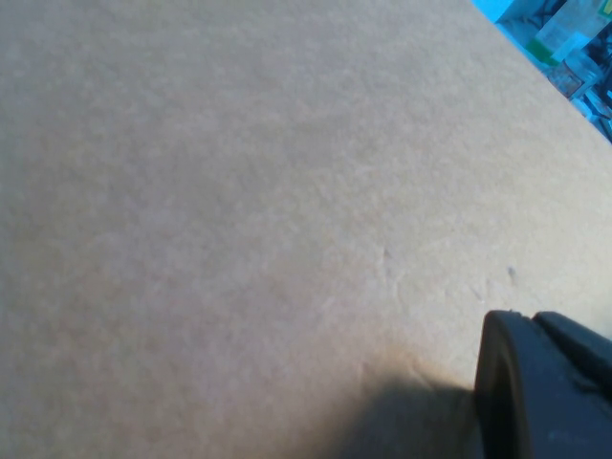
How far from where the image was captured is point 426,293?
0.416 ft

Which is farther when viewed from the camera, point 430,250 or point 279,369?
point 430,250

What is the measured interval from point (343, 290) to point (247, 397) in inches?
1.24

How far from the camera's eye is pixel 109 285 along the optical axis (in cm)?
9.6

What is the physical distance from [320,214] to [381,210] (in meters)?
0.02

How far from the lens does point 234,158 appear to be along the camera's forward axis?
0.12 meters

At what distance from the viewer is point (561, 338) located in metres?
0.10

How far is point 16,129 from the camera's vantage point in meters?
0.10

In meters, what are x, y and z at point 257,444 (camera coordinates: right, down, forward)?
(-0.007, 0.033, 0.092)

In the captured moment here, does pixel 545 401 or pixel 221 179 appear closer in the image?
pixel 545 401

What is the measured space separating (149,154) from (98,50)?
0.03 metres

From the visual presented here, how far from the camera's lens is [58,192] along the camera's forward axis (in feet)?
0.33

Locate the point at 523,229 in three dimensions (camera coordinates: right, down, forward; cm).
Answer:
(6.0, -0.2, 15.7)

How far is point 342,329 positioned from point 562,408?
43mm

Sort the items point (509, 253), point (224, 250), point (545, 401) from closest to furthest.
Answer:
point (545, 401) < point (224, 250) < point (509, 253)

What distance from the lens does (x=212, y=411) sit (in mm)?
92

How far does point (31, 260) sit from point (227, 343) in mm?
34

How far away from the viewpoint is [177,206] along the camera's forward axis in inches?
4.34

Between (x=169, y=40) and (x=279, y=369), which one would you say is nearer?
(x=279, y=369)

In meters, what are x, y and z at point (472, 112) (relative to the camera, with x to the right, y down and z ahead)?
(0.053, -0.039, 0.180)

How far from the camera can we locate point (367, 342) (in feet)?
0.37

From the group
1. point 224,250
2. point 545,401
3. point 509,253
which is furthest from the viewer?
point 509,253
